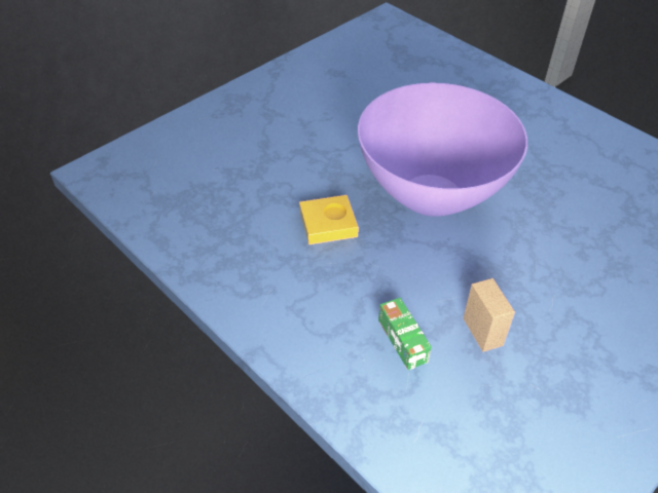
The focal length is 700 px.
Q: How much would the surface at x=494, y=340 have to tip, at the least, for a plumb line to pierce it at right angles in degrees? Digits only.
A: 90
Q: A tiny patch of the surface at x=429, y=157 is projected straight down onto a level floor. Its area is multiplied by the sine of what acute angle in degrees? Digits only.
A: 41
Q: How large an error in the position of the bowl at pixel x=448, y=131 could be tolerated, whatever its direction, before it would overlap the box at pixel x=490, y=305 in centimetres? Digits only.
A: 10.8
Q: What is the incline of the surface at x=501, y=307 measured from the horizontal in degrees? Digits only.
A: 0
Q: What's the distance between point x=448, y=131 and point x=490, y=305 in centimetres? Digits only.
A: 32.5
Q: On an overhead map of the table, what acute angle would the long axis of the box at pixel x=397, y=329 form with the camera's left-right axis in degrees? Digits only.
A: 67
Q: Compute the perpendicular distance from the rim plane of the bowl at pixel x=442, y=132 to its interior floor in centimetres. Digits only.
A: 11.2
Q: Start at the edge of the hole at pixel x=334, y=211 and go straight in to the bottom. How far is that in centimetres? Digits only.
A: 0.7
